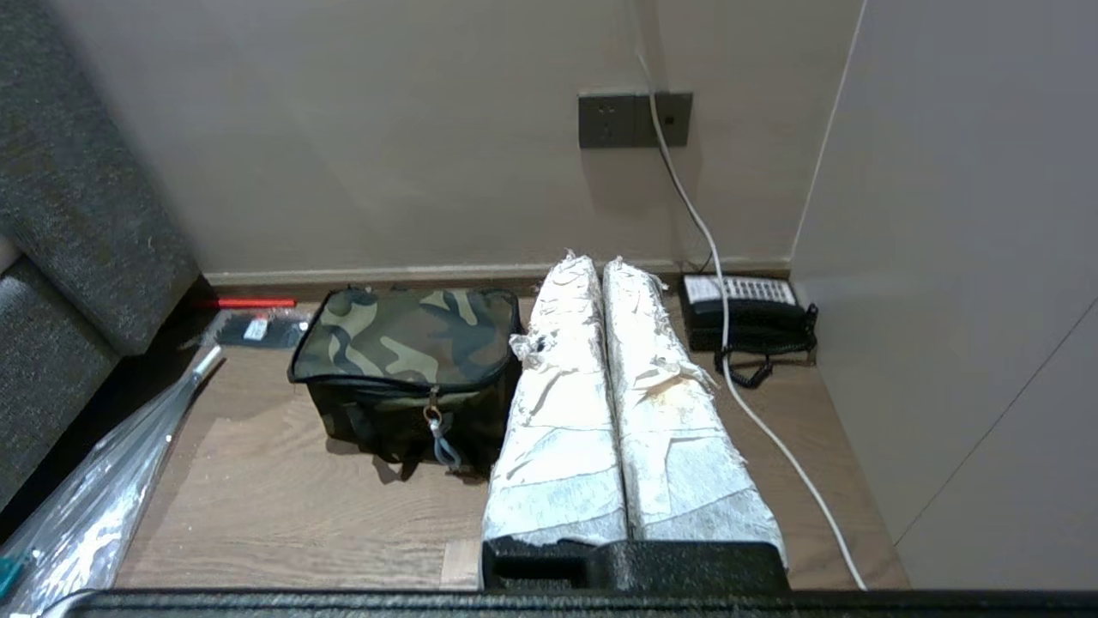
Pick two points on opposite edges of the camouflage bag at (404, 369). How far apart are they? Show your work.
Actual size ~ 25.8 cm
Edges: (402, 462), (406, 292)
Size in pixels = sqrt((406 - 402)**2 + (462 - 292)**2) = 170 px
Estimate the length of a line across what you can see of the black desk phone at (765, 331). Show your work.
Actual size ~ 21.1 cm
Edges: (687, 330), (813, 333)
Size in pixels = sqrt((813 - 687)**2 + (333 - 330)**2) = 126 px
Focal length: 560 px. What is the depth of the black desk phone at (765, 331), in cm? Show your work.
Depth = focal length * actual size / size in pixels = 560 * 21.1 / 126 = 93.8 cm
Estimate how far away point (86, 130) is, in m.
0.799
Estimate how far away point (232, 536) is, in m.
0.775
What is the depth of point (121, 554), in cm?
75.3
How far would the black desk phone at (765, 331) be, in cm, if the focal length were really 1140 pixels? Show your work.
Depth = focal length * actual size / size in pixels = 1140 * 21.1 / 126 = 190.9 cm
